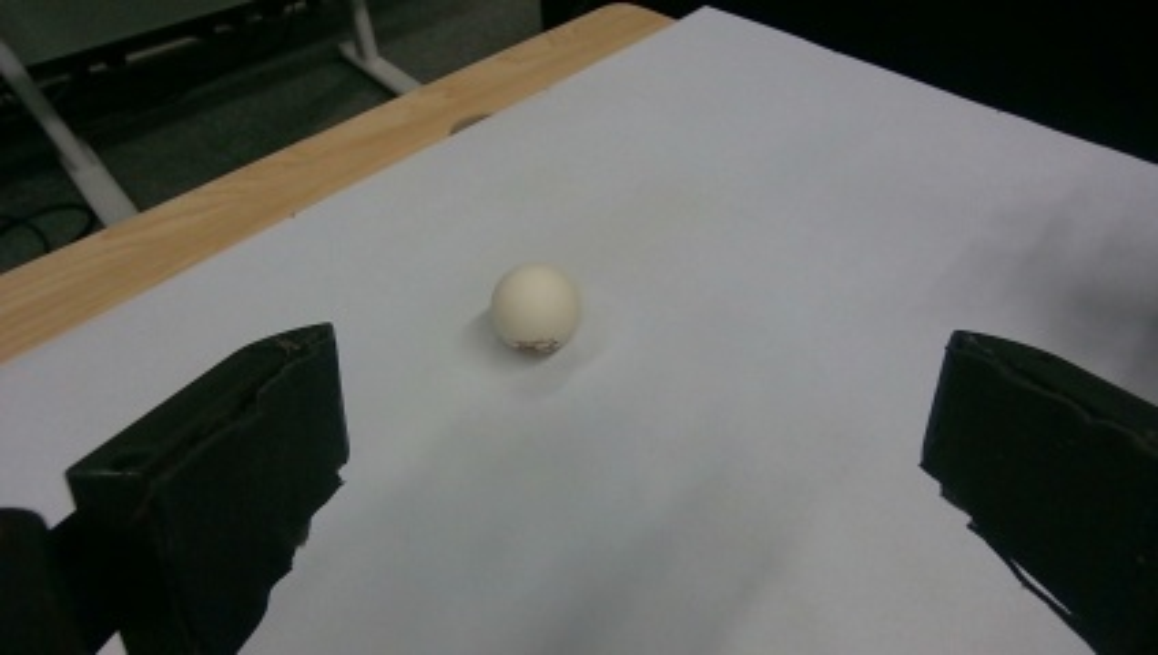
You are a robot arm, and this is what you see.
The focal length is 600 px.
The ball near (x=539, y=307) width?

Approx. 39 mm

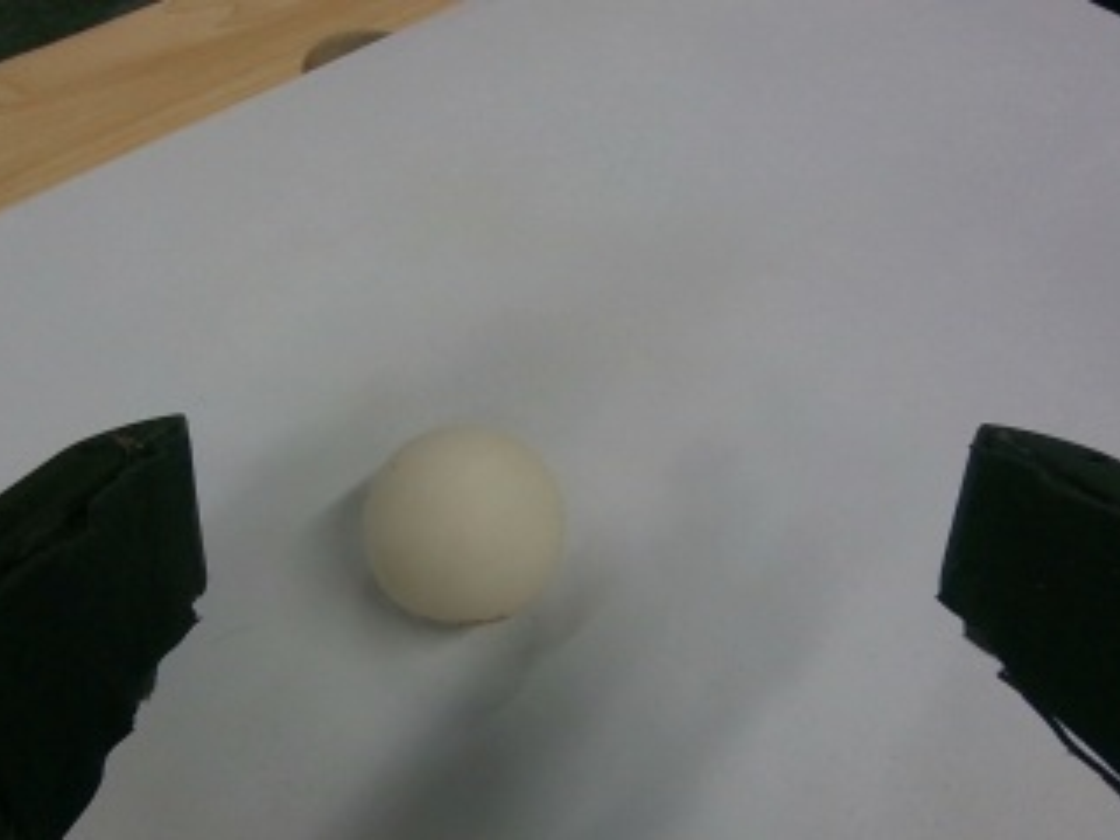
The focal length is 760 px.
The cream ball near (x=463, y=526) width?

Approx. 40 mm

